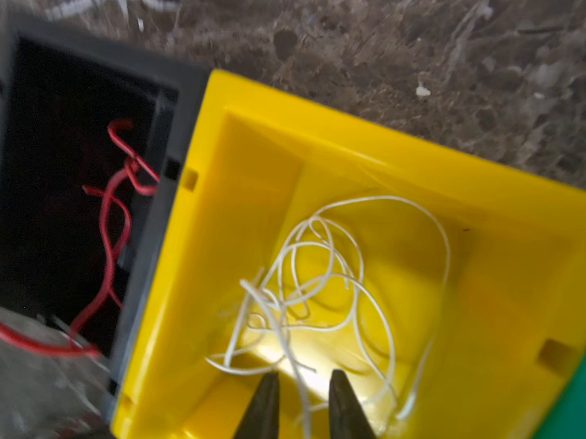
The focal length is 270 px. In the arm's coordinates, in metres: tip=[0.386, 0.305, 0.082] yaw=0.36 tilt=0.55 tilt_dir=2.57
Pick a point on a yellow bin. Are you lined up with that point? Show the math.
Yellow bin: pixel (546, 242)
Going straight down, the gripper lands at: (343, 326)
Gap right in the picture ≈ 0.065 m
Gap up in the picture ≈ 0.050 m
Picture right, in the arm's axes = (cos(yaw), sin(yaw)) = (cos(0.36), sin(0.36)) = (0.936, 0.352)
Picture up, in the arm's axes = (-sin(yaw), cos(yaw)) = (-0.352, 0.936)
Move = gap right × picture right + gap up × picture up = 0.065 × (0.936, 0.352) + 0.050 × (-0.352, 0.936) = (0.043, 0.070) m
Target = tip + move = (0.386, 0.305) + (0.043, 0.070) = (0.429, 0.375) m
Length of the move = √(0.043² + 0.070²) = 0.082 m
Lined up (within 0.02 m)? 0.082 ≥ 0.02, so no
